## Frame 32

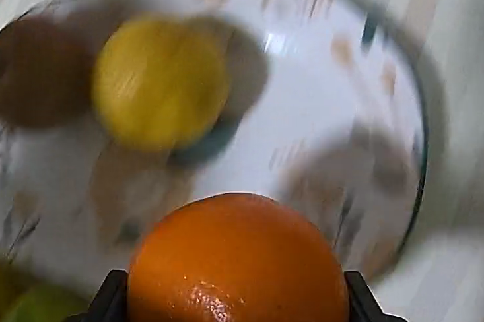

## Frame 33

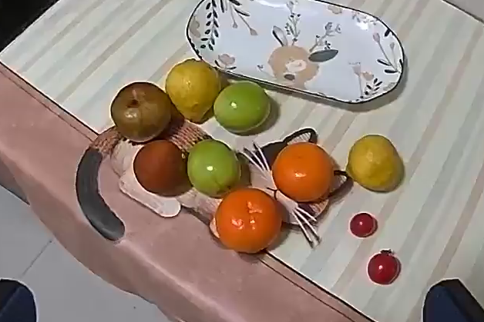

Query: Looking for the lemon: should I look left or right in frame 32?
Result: Left.
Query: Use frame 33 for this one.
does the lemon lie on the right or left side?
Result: Right.
